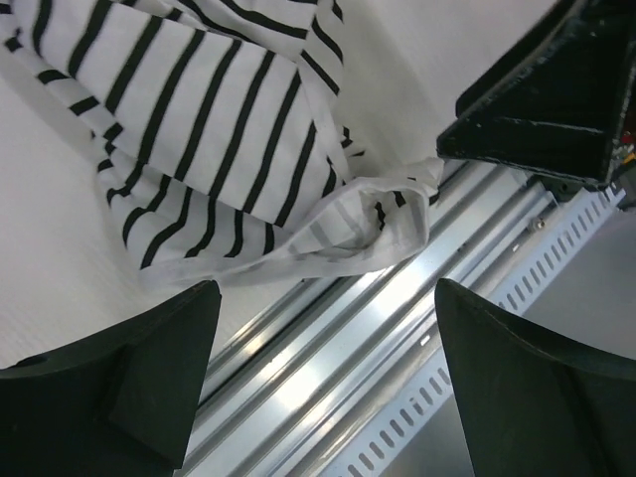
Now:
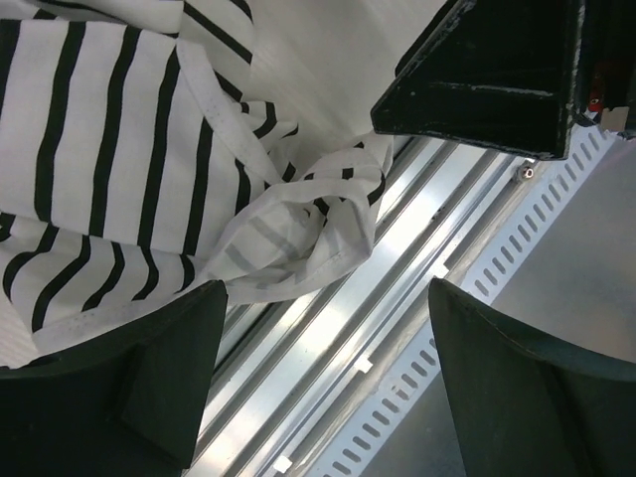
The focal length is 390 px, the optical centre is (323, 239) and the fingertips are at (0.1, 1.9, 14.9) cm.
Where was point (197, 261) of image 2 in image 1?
[281, 233]
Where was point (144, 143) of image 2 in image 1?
[264, 131]
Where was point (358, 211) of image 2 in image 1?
[420, 208]
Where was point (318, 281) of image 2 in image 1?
[381, 261]
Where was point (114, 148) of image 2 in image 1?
[243, 130]
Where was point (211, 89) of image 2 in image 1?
[321, 101]
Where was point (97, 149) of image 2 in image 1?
[232, 128]
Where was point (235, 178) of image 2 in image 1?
[325, 170]
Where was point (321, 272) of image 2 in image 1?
[384, 255]
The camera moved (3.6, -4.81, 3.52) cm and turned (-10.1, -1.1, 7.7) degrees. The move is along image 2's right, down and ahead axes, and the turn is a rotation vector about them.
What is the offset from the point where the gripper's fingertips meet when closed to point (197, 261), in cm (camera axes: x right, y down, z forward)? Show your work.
In image 1: (281, 233)
Lens distortion: small
Without the rotation = (281, 233) rotated by (10.1, 1.1, -7.7) degrees = (283, 169)
Disparity in y = 169 - 261 = -92 px
Pixels from centre = 169 - 239 = -70 px
Depth = (focal length * move down - pixels from centre * move ahead) / disparity = (390 * (-4.81) - (-70) * 3.52) / (-92) = (-1875.9 - (-246.4)) / (-92) = -1629.5 / (-92) = 17.7 cm
Right of the camera = (x - centre x) * depth / focal length = (197 - 323) * 17.7 / 390 = -5.7 cm
Down from the camera = (y - centre y) * depth / focal length = (261 - 239) * 17.7 / 390 = 1.0 cm
Offset = (right, down, depth) - fingertips = (-5.7, 1.0, 17.7) - (0.1, 1.9, 14.9) = (-5.8, -0.9, 2.8) cm
Between the fingers? no
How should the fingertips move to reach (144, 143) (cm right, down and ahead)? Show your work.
In image 1: (264, 131)
Lens distortion: small
Without the rotation = (264, 131) rotated by (10.1, 1.1, -7.7) degrees = (248, 62)
Disparity in x = 248 - 144 = 104 px
Pixels from centre = 248 - 323 = -75 px
Depth = (focal length * move right - pixels from centre * move ahead) / disparity = (390 * 3.6 - (-75) * 3.52) / 104 = (1404 - (-264)) / 104 = 1668 / 104 = 16.0 cm
Right of the camera = (x - centre x) * depth / focal length = (144 - 323) * 16.0 / 390 = -7.3 cm
Down from the camera = (y - centre y) * depth / focal length = (143 - 239) * 16.0 / 390 = -3.9 cm
Offset = (right, down, depth) - fingertips = (-7.3, -3.9, 16.0) - (0.1, 1.9, 14.9) = (-7.4, -5.8, 1.1) cm
Between the fingers? no
